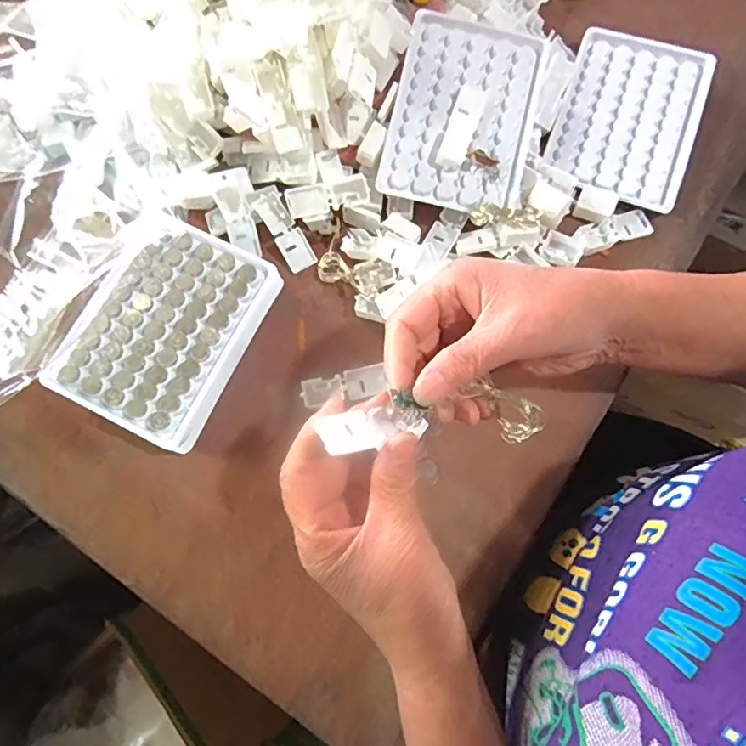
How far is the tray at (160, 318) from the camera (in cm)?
34.7
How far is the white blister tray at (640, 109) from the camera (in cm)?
38.0
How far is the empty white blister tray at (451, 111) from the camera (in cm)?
35.9
